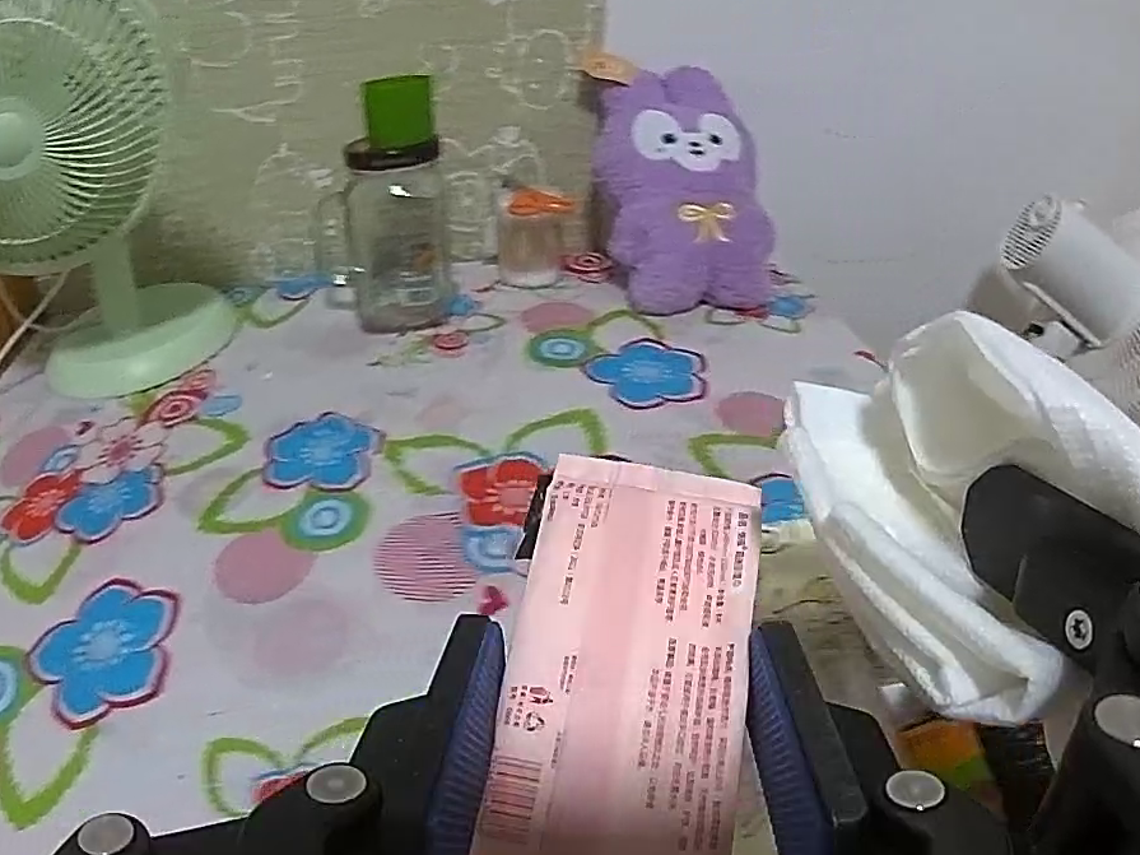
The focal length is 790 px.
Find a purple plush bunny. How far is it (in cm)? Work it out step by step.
Location: (675, 157)
Endpoints: (614, 207), (754, 179)
Size in the image = sqrt((754 - 614)**2 + (207 - 179)**2) = 143 px
Physical size ~ 11.7 cm
Depth = focal length * physical size / size in the image = 790 * 11.7 / 143 = 64.6 cm
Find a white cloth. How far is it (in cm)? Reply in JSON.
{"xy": [888, 461], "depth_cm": 11.9}
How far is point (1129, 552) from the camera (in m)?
0.085
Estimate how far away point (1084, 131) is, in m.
0.770
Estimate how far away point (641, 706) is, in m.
0.115
